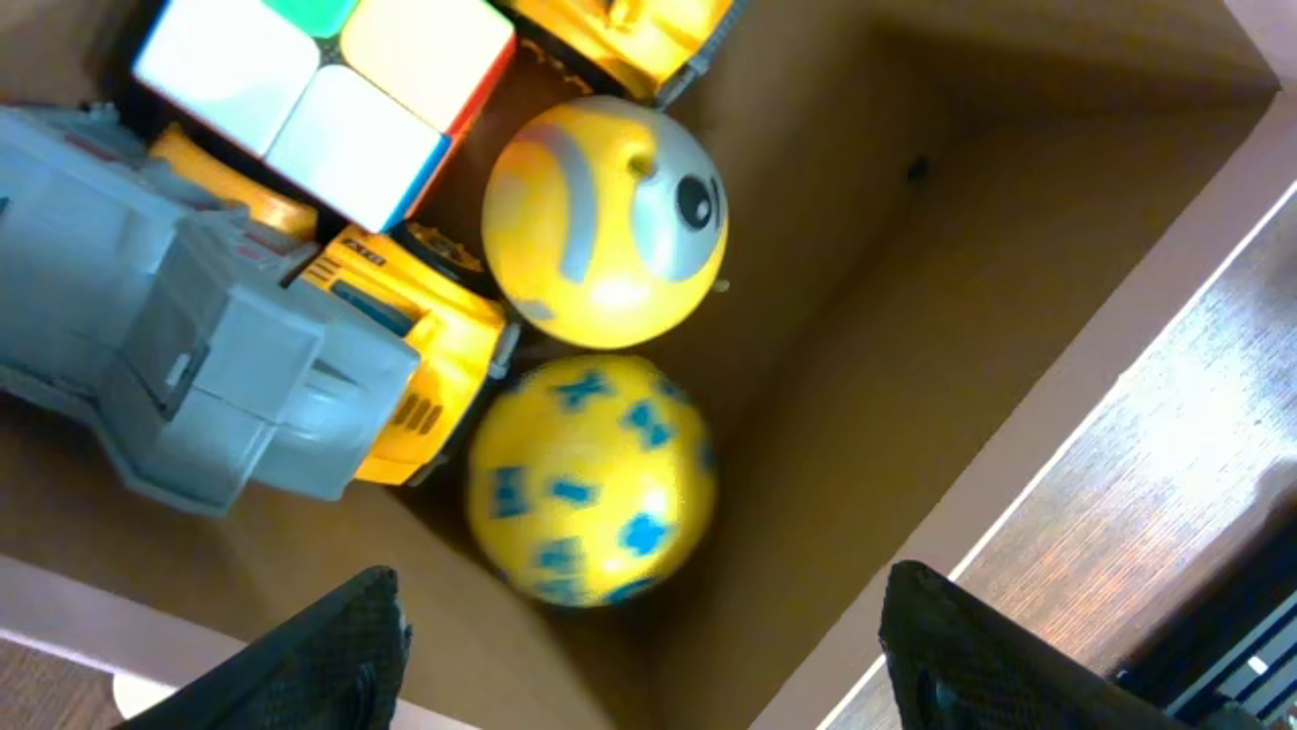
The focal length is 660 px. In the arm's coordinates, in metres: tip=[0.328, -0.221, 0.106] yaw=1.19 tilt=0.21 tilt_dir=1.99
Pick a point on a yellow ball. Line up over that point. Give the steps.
Yellow ball: at (592, 469)
Where the gripper would land: (608, 434)
Error right in the image ≈ -0.003 m
Error up in the image ≈ -0.008 m
Image right, in the arm's axes = (cos(yaw), sin(yaw)) = (cos(1.19), sin(1.19)) = (0.372, 0.928)
Image up, in the arm's axes = (-sin(yaw), cos(yaw)) = (-0.928, 0.372)
Move = error right × image right + error up × image up = -0.003 × (0.372, 0.928) + (-0.008) × (-0.928, 0.372) = (0.006, -0.006) m
Target = tip + move = (0.328, -0.221) + (0.006, -0.006) = (0.334, -0.227) m
Length of the move = √(0.006² + (-0.006)²) = 0.008 m
Lined up already (within 0.02 m)? 0.008 < 0.02, so yes
